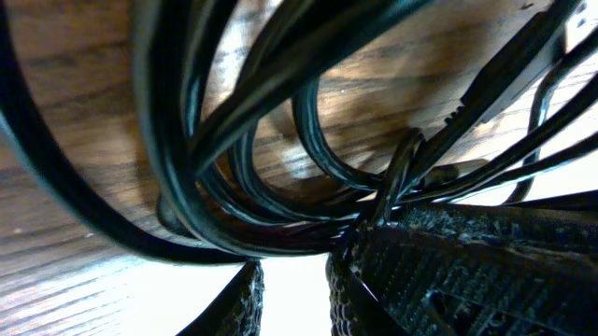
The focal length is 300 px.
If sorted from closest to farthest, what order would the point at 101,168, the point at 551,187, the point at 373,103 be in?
the point at 101,168 → the point at 373,103 → the point at 551,187

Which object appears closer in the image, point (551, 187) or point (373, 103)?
point (373, 103)

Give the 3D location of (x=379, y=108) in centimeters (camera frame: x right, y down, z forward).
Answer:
(2.3, -1.7, 8.6)

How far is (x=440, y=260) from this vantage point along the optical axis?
0.193ft

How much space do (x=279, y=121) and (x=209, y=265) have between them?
4.7 cm

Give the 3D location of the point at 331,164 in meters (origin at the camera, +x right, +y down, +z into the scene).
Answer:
(0.009, -0.001, 0.083)

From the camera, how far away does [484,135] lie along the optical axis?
119mm

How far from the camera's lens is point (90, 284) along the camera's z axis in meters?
0.076

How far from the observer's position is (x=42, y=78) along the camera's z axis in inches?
1.91

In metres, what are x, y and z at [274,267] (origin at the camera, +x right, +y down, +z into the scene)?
(-0.009, 0.035, 0.107)

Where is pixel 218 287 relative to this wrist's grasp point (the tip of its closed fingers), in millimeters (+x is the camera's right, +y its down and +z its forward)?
(-26, 6, 4)

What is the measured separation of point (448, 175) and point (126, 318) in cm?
11.1

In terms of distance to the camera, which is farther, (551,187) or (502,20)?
(551,187)

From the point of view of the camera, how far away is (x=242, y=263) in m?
0.092

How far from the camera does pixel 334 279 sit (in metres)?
0.085

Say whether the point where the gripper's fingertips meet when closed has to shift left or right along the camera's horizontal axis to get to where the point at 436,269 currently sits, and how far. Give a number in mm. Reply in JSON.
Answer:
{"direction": "right", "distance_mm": 28}

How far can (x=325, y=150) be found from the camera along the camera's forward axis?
8.0 centimetres

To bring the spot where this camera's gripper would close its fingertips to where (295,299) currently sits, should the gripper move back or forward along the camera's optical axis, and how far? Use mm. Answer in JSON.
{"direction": "forward", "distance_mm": 31}

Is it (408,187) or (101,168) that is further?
(408,187)

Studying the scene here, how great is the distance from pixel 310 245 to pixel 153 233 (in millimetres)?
45

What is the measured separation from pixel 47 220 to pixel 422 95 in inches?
3.91

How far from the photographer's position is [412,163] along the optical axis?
0.091 meters

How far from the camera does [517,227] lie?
0.225ft

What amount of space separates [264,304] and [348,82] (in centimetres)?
8.9

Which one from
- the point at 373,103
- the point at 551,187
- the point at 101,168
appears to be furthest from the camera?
the point at 551,187

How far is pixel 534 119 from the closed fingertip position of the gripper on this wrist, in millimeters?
106

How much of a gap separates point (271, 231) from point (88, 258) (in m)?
0.046
